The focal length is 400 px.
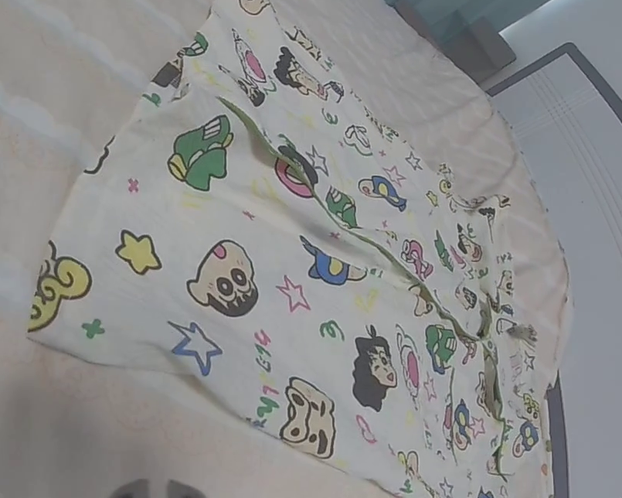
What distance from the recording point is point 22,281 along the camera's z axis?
0.118 m

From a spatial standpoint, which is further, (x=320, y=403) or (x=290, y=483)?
(x=320, y=403)

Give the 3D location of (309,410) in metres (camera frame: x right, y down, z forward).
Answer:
(0.003, 0.086, 0.214)

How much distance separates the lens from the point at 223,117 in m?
0.242

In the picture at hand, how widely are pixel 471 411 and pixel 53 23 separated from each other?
48.1 centimetres

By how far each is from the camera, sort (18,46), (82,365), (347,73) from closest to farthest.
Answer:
(82,365) → (18,46) → (347,73)

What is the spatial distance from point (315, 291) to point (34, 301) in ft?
0.561

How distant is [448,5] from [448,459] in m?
1.817

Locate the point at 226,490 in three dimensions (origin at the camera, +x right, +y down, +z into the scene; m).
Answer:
(-0.031, 0.106, 0.158)

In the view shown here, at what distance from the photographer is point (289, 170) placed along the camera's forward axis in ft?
0.877

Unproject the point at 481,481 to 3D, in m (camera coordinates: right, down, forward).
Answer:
(0.184, 0.218, 0.372)

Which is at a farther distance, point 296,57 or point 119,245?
point 296,57

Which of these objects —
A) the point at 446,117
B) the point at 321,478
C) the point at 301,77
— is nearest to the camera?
the point at 321,478

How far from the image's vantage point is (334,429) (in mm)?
225

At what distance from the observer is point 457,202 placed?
658 millimetres

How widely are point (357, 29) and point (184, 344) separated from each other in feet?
2.337

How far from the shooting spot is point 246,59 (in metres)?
0.315

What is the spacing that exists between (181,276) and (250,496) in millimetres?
108

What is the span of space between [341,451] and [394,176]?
0.286 metres

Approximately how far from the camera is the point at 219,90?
258mm

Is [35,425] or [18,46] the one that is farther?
[18,46]

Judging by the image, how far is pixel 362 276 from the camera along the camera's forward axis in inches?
12.20

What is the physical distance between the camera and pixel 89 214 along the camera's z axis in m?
0.150
